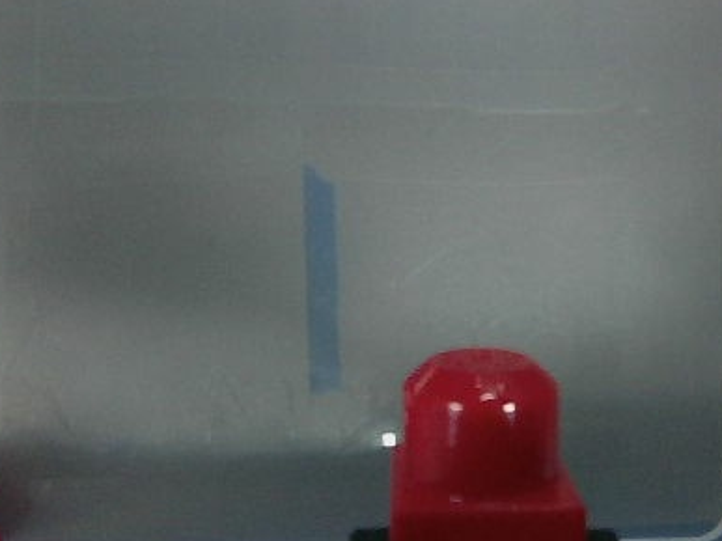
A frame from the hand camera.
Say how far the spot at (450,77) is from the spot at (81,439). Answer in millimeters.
About 166 millimeters, straight-line.
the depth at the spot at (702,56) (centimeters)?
Maybe 28.3 centimeters.
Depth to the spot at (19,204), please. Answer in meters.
About 0.277 meters from the camera.
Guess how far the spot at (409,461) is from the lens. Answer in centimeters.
About 16.1 centimeters.
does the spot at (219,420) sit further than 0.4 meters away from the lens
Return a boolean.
False
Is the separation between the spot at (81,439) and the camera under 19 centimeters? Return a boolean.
False
